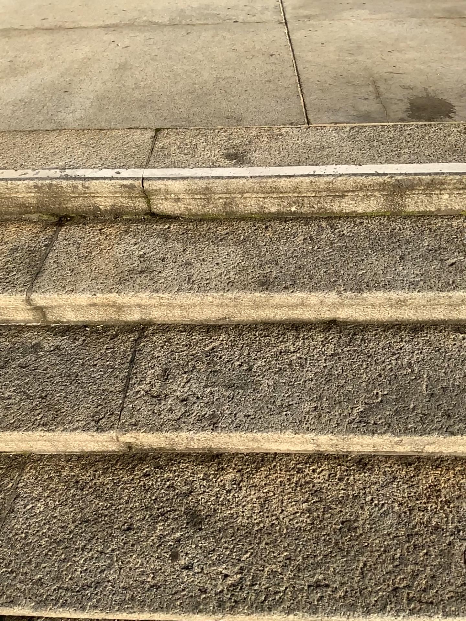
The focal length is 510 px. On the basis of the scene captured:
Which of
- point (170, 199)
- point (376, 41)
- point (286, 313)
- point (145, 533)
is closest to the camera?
point (145, 533)

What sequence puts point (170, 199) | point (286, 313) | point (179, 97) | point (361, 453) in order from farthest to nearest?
point (179, 97) → point (170, 199) → point (286, 313) → point (361, 453)

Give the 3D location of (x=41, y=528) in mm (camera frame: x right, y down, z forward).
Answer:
(-406, 480, 1097)

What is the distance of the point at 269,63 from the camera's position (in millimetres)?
2150

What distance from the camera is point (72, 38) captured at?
2.56 metres

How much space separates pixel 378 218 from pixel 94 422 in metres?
0.94

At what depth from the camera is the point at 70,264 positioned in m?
1.34

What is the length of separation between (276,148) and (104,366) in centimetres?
80

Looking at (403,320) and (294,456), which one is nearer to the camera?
(294,456)

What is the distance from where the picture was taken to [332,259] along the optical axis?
4.38ft

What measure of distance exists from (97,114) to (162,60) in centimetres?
63

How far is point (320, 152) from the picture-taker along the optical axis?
1.48m

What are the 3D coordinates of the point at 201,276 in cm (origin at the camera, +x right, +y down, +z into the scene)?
(-8, -7, 129)

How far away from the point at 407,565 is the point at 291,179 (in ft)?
3.13

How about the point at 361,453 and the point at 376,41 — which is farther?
the point at 376,41

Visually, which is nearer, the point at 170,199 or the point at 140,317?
the point at 140,317

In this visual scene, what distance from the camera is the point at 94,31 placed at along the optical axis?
2.66 m

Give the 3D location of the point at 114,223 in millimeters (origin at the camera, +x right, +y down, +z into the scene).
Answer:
(-342, -234, 1495)

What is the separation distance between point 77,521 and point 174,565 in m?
0.24

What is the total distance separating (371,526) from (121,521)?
0.53 m

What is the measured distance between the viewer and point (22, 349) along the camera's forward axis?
1312 mm

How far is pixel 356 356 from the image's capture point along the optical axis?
1255 millimetres

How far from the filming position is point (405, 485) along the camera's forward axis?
1145 millimetres
